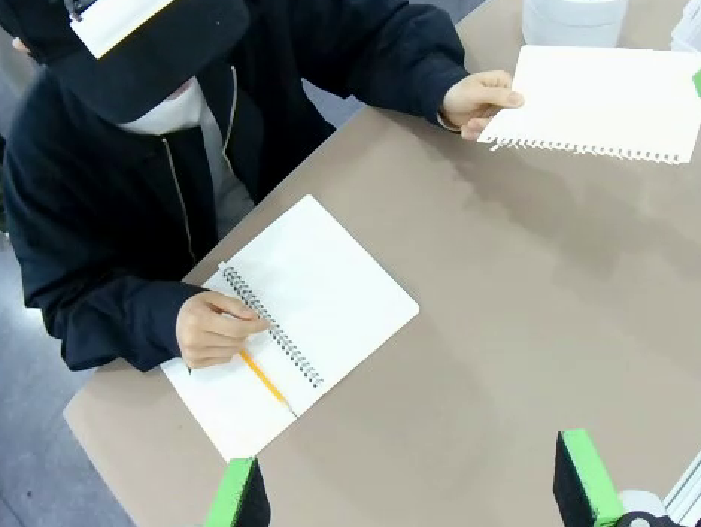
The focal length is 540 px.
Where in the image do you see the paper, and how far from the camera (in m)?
(603, 105), 0.467 m

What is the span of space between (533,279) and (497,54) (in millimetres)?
338

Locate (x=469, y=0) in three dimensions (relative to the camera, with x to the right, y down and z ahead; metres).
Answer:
(0.461, -1.041, 1.931)

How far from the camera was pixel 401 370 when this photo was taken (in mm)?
577

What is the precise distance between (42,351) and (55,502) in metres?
0.544

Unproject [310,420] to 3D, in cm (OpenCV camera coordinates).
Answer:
(-4.4, 17.2, 57.7)

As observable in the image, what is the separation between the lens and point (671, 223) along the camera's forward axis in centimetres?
57.4

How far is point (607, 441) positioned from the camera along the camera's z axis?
0.505 meters

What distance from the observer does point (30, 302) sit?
0.608 metres

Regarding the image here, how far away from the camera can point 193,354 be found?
0.547 metres

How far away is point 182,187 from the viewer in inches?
27.44

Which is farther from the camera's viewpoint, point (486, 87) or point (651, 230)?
point (651, 230)

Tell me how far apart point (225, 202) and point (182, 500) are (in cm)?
40.9

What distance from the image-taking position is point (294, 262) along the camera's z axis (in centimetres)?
65.0

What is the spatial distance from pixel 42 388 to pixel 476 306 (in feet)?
5.541

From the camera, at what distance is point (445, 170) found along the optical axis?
0.656m
